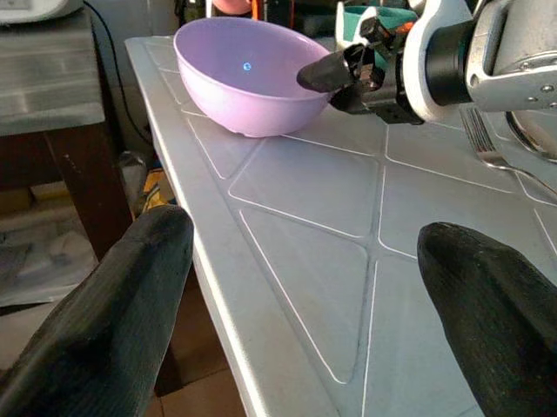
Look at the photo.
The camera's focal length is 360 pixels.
foreground pick, pixel (295,190) vs pixel (293,343):
pixel (293,343)
proximity winner pixel (520,98) vs pixel (34,20):
pixel (520,98)
farther item, pixel (365,132) vs pixel (315,312):
pixel (365,132)
pixel (246,307) camera range:
17.0 cm
distance between pixel (520,98) and pixel (295,190):
14.2 cm
